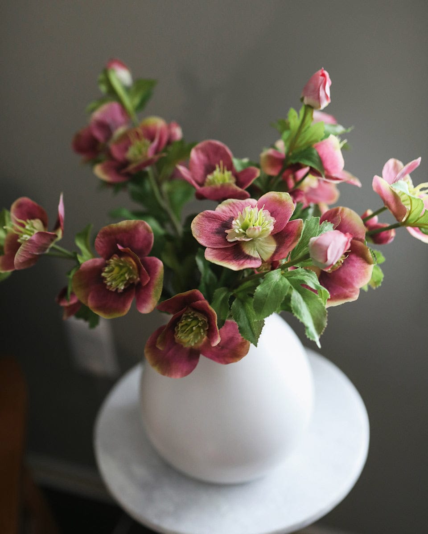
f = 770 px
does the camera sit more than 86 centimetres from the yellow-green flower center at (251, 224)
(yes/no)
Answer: no
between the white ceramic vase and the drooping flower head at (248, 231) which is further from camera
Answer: white ceramic vase
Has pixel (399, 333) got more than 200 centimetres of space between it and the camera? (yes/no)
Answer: no
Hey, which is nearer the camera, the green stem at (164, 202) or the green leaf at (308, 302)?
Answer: green leaf
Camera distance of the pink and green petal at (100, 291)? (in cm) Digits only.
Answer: 59.1
